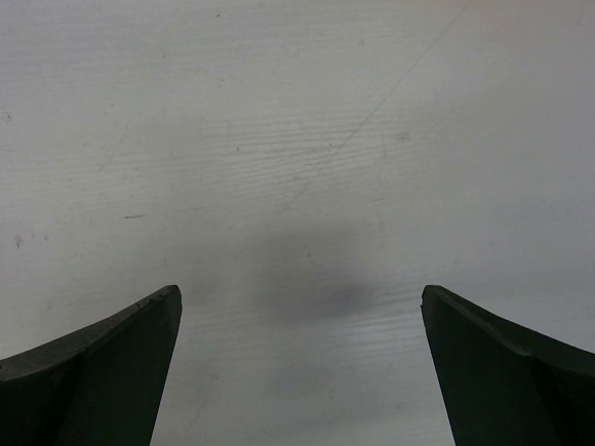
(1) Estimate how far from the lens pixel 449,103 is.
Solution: Pixel 449,103 sits about 8.2 inches away.
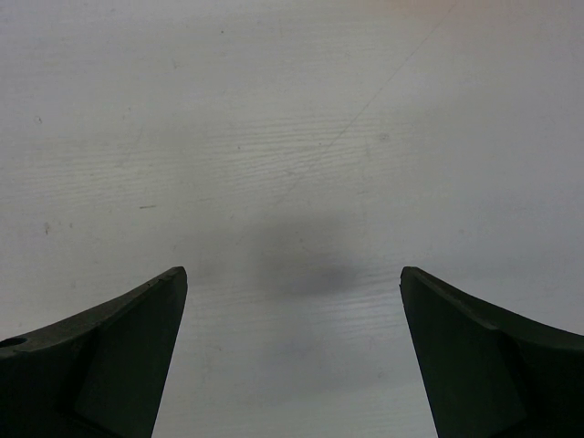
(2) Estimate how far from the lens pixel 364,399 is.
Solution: Pixel 364,399 sits about 8.9 inches away.
